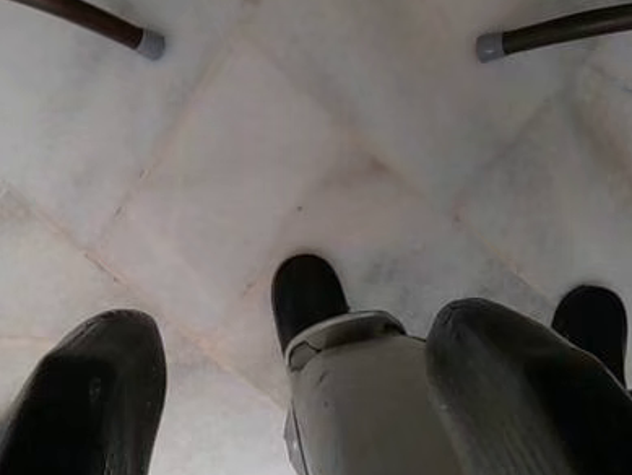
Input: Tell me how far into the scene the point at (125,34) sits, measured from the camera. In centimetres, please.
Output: That's 60.3 cm.
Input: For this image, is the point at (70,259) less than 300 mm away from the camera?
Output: no
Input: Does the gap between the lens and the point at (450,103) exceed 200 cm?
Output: no
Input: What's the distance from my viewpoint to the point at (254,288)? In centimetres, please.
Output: Close to 64.4 cm.
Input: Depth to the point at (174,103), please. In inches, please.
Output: Looks like 25.3 in.
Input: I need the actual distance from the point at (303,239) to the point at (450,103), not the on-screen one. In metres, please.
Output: The distance is about 0.194 m.
